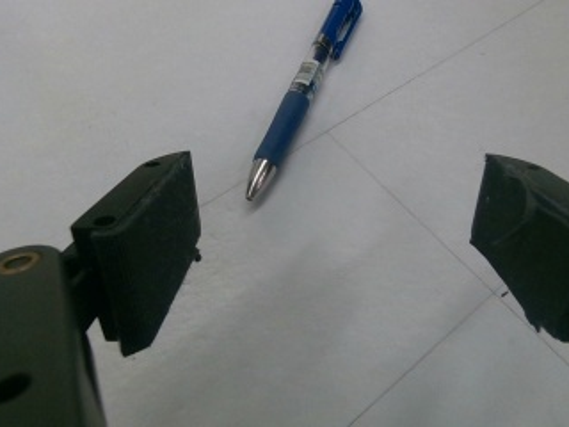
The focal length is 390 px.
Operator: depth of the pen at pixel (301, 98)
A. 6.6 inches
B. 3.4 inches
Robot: A.
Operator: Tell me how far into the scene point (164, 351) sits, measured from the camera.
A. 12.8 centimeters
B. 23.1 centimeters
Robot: A.
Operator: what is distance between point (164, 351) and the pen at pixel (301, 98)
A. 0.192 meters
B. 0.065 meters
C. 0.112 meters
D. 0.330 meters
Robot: C.
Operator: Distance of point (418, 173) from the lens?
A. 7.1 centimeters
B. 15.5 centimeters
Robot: B.
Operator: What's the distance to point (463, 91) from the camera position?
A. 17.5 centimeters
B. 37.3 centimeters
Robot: A.
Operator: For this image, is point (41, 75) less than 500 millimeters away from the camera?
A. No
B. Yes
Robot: B.
